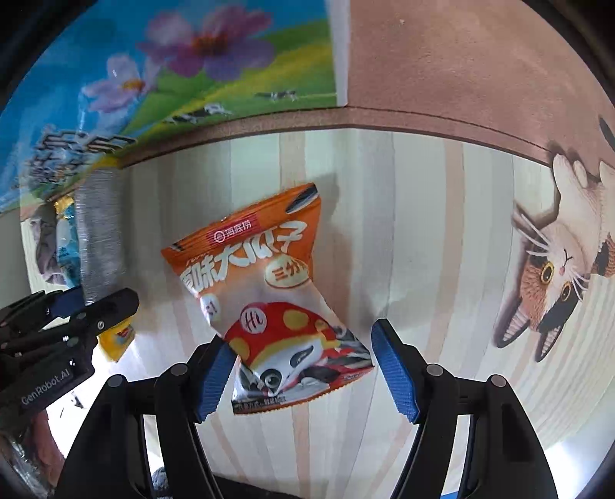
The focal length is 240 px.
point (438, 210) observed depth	11.0 centimeters
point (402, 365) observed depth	7.9 centimeters
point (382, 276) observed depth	12.3 centimeters
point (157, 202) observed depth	13.4 centimeters
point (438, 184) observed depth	10.7 centimeters
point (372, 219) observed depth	11.7 centimeters
